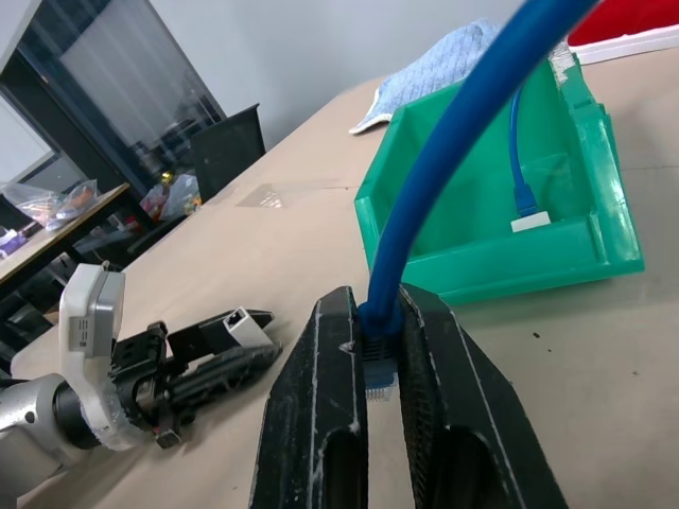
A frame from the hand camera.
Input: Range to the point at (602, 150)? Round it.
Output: Close to 7 inches.
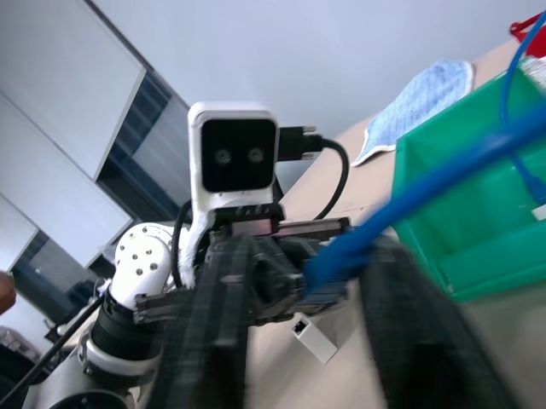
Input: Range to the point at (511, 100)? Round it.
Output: Close to 10 inches.
